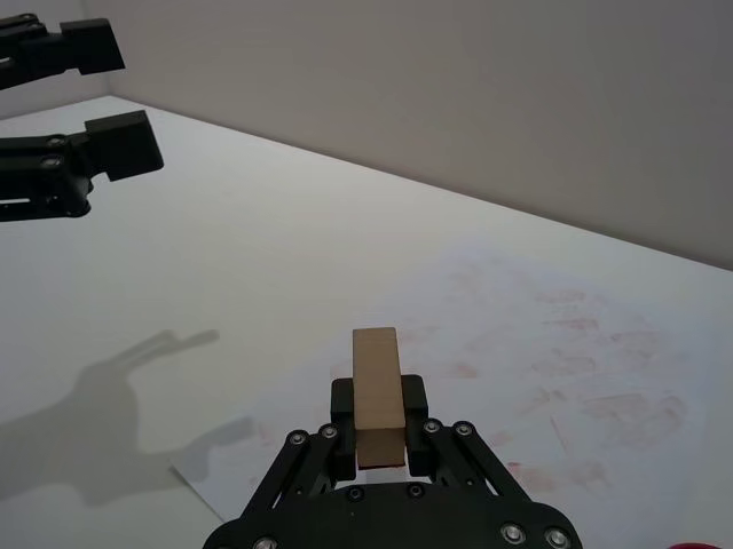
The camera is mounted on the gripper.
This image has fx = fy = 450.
### In this picture, how far from the camera is the spot at pixel <369, 525> in cm? Answer in a sentence.
It's 10.4 cm away.

### how much farther is the spot at pixel <419, 273> compared to the paper @ <550, 344>
Answer in cm. Tell me briefly.
6.1 cm, approximately.

### Along the viewing direction, how far away is the stamp @ <378, 388> in cm? Answer in a sentence.
The depth is 16.8 cm.

